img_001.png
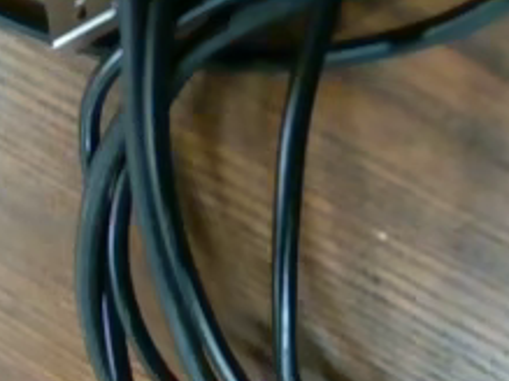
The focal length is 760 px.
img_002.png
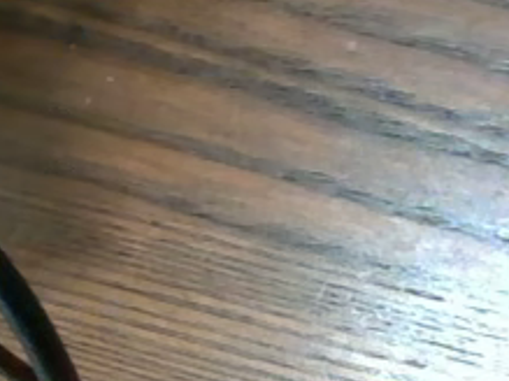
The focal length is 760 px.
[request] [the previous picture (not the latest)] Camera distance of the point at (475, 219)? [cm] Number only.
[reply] 11.3
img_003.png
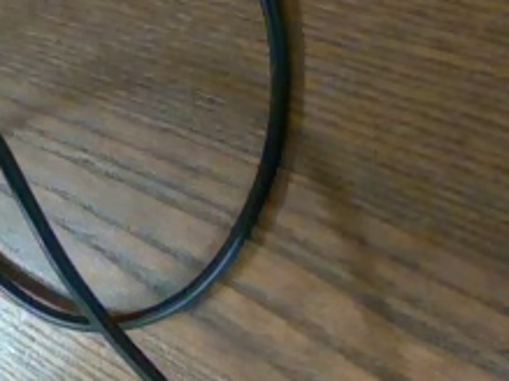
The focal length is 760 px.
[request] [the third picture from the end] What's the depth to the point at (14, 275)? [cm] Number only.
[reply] 13.9
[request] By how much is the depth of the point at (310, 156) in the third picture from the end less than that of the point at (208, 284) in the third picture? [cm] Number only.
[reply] 4.9
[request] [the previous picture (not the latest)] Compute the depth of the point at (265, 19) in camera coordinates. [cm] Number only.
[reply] 8.6
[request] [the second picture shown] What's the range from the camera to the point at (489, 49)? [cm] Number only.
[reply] 8.7
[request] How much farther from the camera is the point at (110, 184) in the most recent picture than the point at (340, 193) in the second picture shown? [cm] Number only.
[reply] 7.7
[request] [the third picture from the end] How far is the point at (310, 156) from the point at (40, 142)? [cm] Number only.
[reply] 4.6
